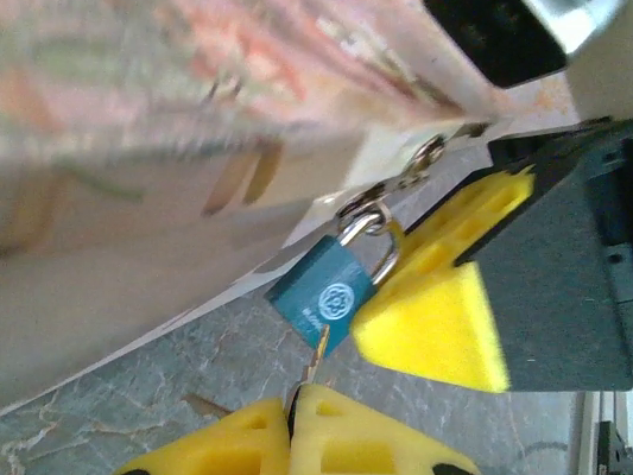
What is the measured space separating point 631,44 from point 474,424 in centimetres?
24.5

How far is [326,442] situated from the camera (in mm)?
71

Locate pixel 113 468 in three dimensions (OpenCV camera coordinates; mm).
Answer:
(-60, 68, 133)

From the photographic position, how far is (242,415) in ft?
0.265

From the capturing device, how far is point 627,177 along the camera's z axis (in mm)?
115

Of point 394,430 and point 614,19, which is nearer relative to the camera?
point 394,430

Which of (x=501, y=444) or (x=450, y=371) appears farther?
(x=501, y=444)

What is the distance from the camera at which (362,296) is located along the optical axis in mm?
128

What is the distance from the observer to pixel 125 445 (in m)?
0.138

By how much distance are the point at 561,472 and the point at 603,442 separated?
0.130 m

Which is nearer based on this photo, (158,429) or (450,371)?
(450,371)

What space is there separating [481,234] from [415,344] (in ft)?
0.106

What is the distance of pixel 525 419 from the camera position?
0.364 metres

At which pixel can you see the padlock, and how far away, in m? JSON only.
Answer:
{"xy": [324, 296], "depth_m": 0.122}

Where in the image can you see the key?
(317,355)

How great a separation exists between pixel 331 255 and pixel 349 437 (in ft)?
0.183

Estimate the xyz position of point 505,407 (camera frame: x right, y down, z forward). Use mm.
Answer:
(137, 124, 346)

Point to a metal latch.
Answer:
(411, 173)

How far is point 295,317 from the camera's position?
0.120m

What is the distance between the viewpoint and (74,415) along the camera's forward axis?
0.131 m
